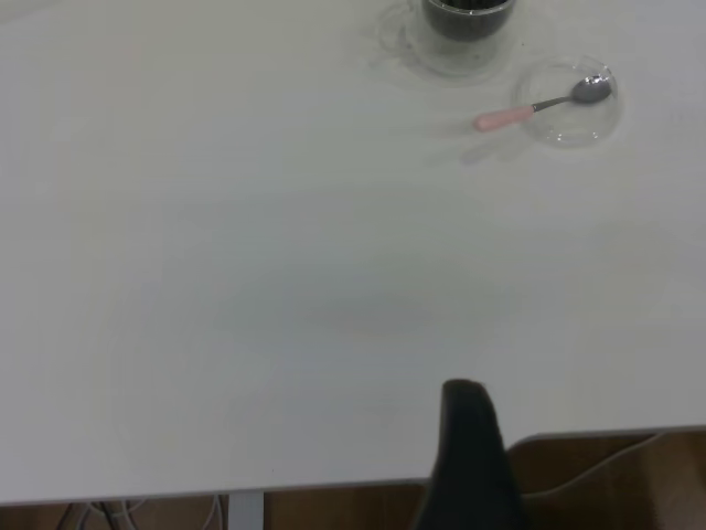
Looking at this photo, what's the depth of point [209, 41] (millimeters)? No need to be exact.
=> About 614 mm.
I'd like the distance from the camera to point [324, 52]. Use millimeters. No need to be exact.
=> About 606 mm.
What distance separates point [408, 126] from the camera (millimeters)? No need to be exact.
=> About 571 mm.
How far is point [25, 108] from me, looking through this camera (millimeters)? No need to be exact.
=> About 586 mm.
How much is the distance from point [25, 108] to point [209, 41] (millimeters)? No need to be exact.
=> About 168 mm.
